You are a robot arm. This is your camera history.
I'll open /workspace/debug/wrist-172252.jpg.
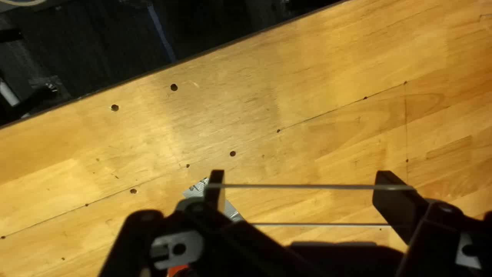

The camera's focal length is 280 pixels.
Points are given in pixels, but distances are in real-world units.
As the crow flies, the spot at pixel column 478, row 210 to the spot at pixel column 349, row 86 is 18.6 inches.
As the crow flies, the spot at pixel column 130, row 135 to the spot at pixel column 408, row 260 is 14.6 inches.
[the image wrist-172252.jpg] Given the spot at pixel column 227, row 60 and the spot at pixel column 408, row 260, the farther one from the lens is the spot at pixel column 227, row 60.
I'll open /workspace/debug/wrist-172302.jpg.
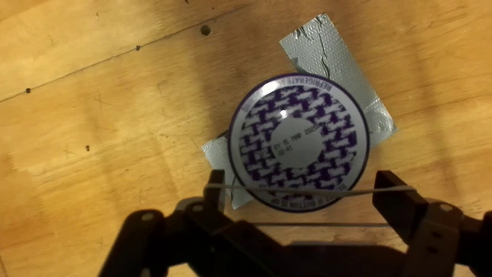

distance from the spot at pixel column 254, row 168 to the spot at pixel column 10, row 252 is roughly 12.9 inches
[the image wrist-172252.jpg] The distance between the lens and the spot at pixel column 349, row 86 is 16.6 inches.
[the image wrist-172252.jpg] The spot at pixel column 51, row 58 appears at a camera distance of 41.7 inches.
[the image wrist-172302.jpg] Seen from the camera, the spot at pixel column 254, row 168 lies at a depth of 5.3 inches.
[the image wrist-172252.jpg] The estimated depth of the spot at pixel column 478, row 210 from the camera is 24.6 inches.
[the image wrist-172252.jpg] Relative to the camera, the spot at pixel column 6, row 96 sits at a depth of 40.9 inches.
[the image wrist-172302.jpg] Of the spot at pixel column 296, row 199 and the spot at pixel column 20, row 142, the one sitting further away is the spot at pixel column 20, row 142.
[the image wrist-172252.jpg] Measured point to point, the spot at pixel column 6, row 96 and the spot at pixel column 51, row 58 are 8.3 inches apart.
